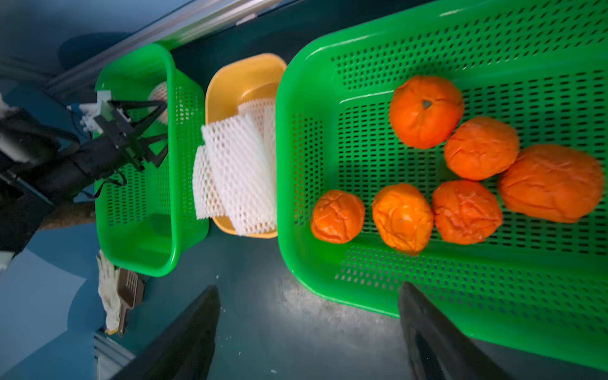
| the perforated green plastic basket at <520, 289> axial distance ahead of gripper | 0.076 metres |
| fingertips to the orange at <482, 147> | 0.206 metres |
| sideways offset of the perforated green plastic basket at <520, 289> from fingertips | 0.202 metres right |
